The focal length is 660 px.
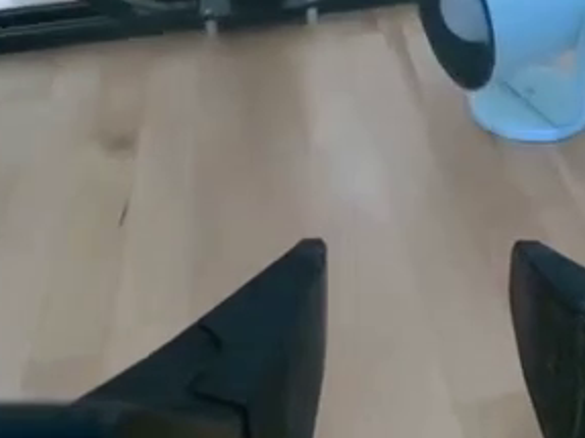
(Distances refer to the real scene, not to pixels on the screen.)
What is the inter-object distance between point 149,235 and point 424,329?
0.673 ft

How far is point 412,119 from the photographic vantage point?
548 mm

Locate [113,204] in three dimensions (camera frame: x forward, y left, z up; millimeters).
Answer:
(506, 131, 12)

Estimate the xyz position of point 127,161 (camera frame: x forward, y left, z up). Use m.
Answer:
(0.547, 0.131, 0.047)

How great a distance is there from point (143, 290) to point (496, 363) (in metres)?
0.22

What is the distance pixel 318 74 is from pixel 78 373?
34.8cm

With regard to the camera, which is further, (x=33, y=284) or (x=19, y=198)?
(x=19, y=198)

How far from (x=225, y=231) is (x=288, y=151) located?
9.8cm

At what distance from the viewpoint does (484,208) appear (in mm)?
458

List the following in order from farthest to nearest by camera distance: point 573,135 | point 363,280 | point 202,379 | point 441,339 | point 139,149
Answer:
point 139,149 > point 573,135 > point 363,280 > point 441,339 > point 202,379

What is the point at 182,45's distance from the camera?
0.69 metres

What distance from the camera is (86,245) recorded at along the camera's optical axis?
1.564 ft

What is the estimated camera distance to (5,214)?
512 millimetres

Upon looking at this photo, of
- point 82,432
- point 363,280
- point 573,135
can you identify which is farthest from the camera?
point 573,135

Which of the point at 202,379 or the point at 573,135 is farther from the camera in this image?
the point at 573,135

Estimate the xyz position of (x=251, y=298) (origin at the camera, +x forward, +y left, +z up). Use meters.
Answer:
(0.085, 0.005, -0.010)

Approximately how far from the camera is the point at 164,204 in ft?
1.64

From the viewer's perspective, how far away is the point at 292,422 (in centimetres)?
8.1

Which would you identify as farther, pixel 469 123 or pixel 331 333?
pixel 469 123

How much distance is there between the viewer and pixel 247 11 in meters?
0.69

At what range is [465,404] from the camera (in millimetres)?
350

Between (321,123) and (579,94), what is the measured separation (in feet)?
0.69

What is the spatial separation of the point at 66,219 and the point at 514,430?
339 millimetres
